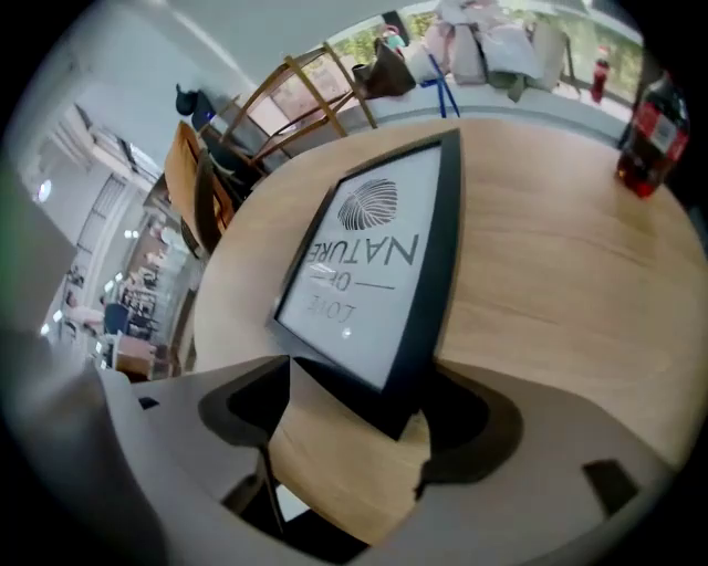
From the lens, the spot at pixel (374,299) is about 104 millimeters away.
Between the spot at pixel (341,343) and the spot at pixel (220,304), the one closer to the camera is the spot at pixel (341,343).
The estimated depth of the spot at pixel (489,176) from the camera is 122 millimeters.
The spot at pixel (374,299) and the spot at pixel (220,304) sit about 293 millimeters from each other.
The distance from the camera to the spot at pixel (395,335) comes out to 99 millimeters.
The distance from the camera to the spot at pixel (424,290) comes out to 102 millimeters.
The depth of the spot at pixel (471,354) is 89 millimeters.
